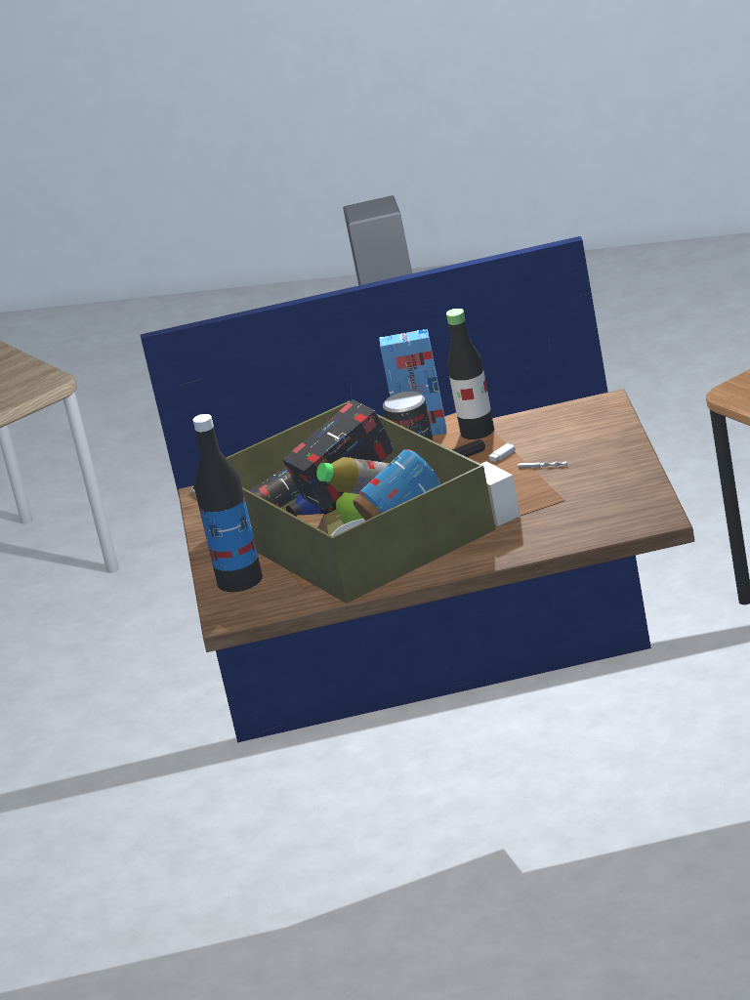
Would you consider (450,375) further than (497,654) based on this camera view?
No

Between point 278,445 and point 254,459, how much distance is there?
5.1 cm

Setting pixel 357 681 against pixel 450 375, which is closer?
pixel 450 375

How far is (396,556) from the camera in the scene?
203.50 inches

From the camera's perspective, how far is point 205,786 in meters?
6.10

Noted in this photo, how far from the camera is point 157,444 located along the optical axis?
7495 millimetres

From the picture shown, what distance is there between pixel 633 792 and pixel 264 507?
1.00m

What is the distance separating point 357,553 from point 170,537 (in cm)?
198.2

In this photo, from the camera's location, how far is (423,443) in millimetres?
5353

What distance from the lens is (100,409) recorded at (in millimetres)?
7731

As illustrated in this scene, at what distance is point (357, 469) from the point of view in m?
5.25

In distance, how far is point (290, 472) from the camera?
5.32 m

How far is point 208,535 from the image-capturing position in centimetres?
521.5

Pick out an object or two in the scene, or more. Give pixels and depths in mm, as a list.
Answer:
- bottle [225, 515]: 5182 mm

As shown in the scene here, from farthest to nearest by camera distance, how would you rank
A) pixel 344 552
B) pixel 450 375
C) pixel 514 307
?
pixel 514 307, pixel 450 375, pixel 344 552

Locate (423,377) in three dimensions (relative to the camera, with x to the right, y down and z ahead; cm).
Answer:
(8.4, -21.3, 557.1)

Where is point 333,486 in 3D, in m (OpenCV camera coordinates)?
(-0.068, -0.022, 5.269)

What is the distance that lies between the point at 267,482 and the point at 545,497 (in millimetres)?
469
